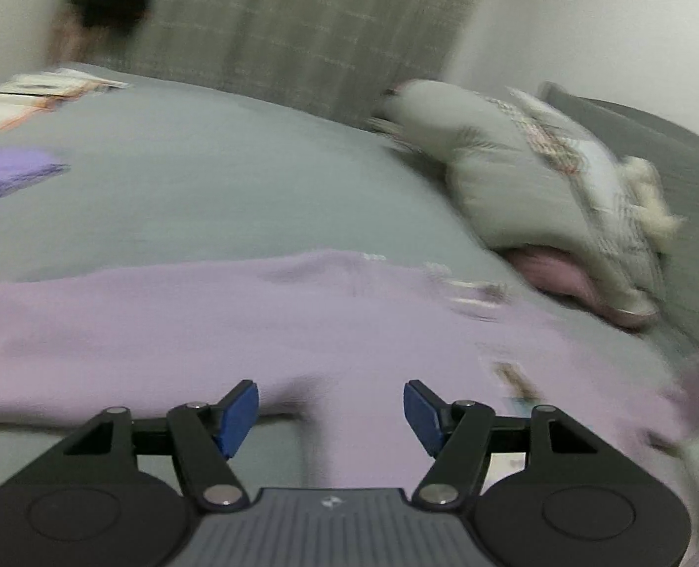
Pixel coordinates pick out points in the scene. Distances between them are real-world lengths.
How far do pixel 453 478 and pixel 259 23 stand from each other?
2.370 metres

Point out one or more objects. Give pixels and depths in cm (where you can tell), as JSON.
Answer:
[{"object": "grey bed sheet", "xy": [222, 181], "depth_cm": 52.4}, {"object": "grey headboard", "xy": [698, 198]}, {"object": "pale lilac garment", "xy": [241, 324], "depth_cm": 29.3}]

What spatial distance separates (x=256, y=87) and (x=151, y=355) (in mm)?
2197

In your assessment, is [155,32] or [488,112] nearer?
[488,112]

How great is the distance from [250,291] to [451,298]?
0.249m

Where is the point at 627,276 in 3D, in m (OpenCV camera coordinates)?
(0.660, -0.026, 0.695)

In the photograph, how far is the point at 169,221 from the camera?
0.385 meters

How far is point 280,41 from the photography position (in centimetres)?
184.0

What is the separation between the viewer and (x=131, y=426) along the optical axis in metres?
0.077

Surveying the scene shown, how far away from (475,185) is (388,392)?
624 millimetres

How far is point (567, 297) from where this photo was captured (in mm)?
717

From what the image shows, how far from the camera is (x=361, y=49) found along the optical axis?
195.6 centimetres

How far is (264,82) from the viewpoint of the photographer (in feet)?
6.492

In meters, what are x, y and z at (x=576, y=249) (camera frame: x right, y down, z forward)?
(0.456, -0.073, 0.638)

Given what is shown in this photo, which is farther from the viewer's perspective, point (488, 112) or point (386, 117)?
point (386, 117)

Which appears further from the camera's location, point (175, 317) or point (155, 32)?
point (155, 32)

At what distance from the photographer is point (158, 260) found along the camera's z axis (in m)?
0.323

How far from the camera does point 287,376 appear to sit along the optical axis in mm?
260
